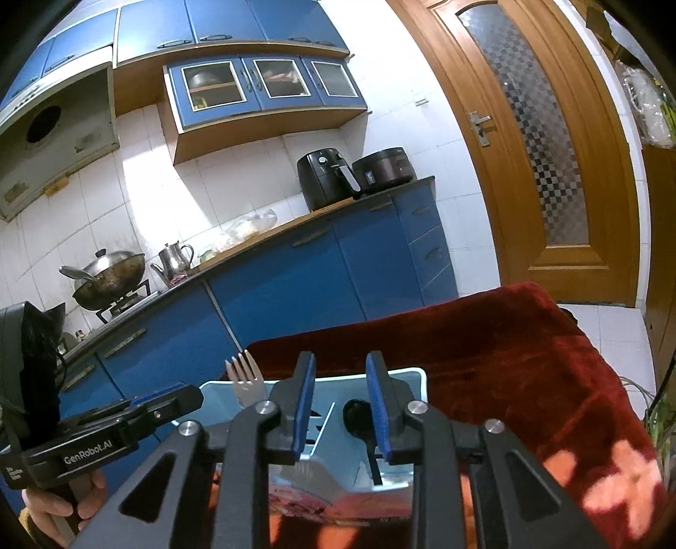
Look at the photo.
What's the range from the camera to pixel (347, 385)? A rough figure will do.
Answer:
Approximately 16 cm
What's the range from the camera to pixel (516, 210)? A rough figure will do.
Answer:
Approximately 101 cm
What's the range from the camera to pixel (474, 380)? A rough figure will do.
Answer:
Approximately 23 cm
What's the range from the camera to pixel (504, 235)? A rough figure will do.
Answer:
Approximately 112 cm
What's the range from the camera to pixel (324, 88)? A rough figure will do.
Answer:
Approximately 107 cm
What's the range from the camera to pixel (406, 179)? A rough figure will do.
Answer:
Approximately 125 cm
